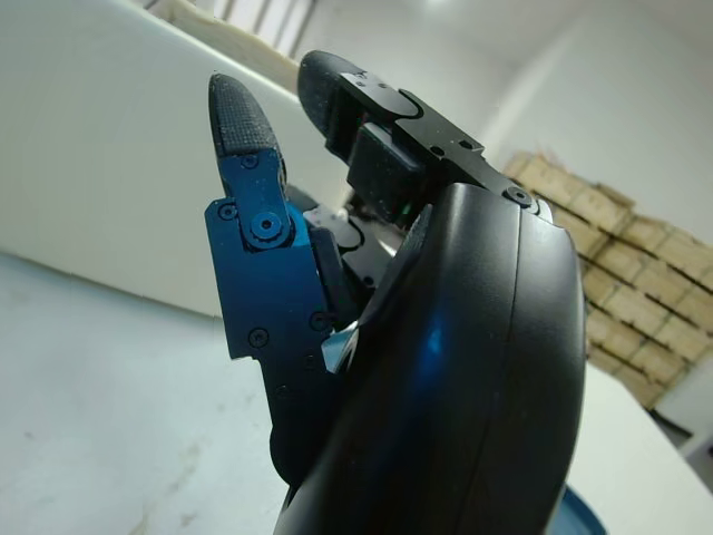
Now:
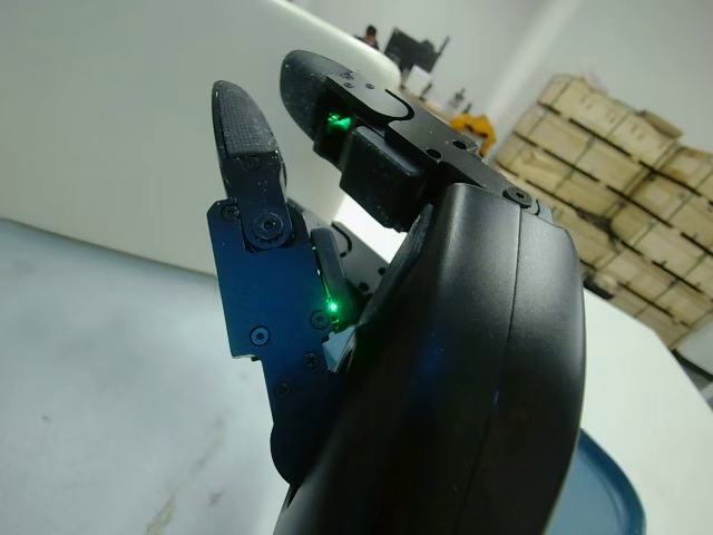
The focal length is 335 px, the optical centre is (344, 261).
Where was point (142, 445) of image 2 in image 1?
[119, 465]
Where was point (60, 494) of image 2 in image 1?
[38, 505]
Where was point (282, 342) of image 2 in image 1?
on the gripper
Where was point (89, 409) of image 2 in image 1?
[72, 429]
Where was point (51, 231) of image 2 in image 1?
[50, 266]
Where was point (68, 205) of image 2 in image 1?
[71, 243]
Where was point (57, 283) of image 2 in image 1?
[51, 313]
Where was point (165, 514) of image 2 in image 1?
[137, 532]
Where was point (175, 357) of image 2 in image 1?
[157, 385]
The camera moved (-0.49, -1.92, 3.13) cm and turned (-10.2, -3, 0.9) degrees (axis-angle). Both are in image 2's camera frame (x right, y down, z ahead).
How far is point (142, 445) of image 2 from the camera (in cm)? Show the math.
In image 1: (119, 465)
Lens distortion: small
Without the rotation = (119, 465) rotated by (10.2, 3, -0.9) degrees = (163, 389)
Disparity in y = 389 - 445 = -56 px
Pixels from centre = 389 - 261 = 128 px
Depth = (focal length · move down - pixels from centre · move ahead) / disparity = (335 · (-1.92) - 128 · 3.13) / (-56) = (-643.2 - 400.64) / (-56) = -1043.84 / (-56) = 18.6 cm
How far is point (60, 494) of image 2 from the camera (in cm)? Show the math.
In image 1: (38, 505)
Lens distortion: too large to triangulate
Depth by eye ≈ 16.0 cm
